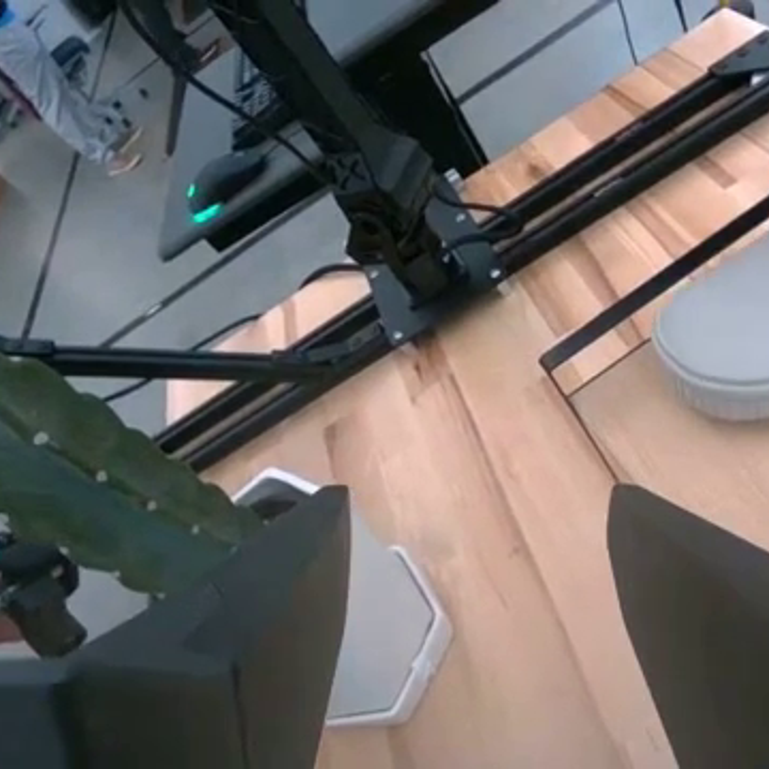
<question>How far across, left or right, is the green cactus-like plant from the jaws? Answer in a sentence.</question>
<answer>The lateral shift required before the jaws line up with the green cactus-like plant is 16.9 centimeters to the left.</answer>
<question>Is the green cactus-like plant beyond where the jaws end up after a 7 centimeters advance along their pointing direction?</question>
<answer>yep</answer>
